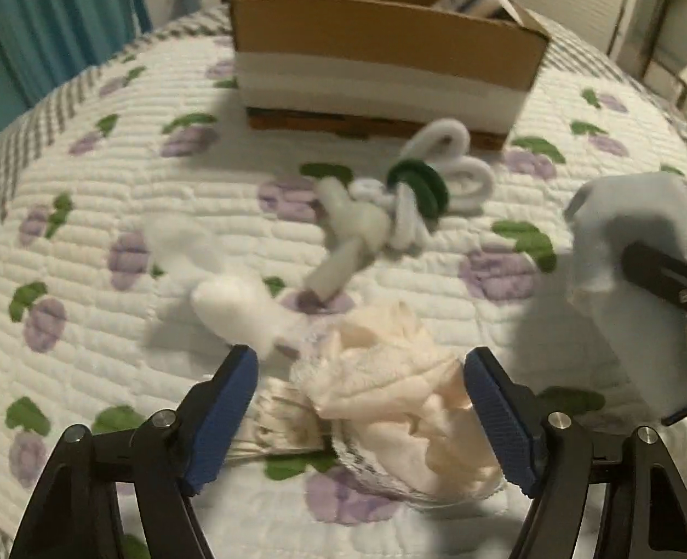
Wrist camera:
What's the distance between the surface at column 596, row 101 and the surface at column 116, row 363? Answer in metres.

0.515 metres

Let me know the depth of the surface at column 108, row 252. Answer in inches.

7.8 inches

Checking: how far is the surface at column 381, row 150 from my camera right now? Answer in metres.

0.235 metres

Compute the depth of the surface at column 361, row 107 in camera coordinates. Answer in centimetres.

21.6 centimetres

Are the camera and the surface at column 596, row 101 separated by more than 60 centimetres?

No

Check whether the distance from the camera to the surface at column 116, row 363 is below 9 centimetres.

No

